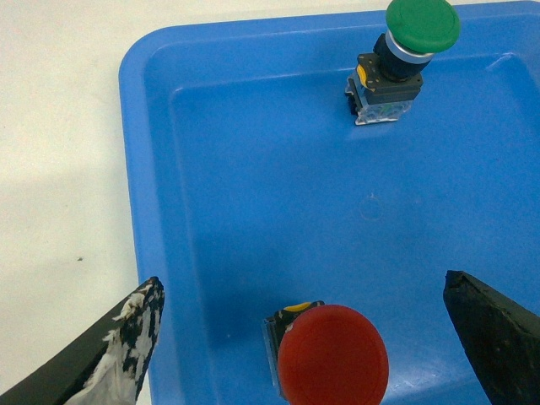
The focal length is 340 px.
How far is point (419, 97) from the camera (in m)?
0.248
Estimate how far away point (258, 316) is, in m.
0.185
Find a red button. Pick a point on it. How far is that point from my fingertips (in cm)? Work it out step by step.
Where the fingertips would meet: at (305, 291), depth ≈ 10.0 cm
Red button: at (331, 357), depth ≈ 11.3 cm
Ahead = object depth - fingertip depth = 11.3 - 10.0 = 1.3 cm
Right of the fingertips ≈ 1.0 cm
Down from the fingertips ≈ 2.5 cm
Total distance = √(ahead² + right² + down²) = √(1.3² + 1.0² + 2.5²) = 3.0 cm
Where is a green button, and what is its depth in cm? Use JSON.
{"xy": [422, 24], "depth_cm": 16.9}
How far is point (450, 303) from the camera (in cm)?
10.1
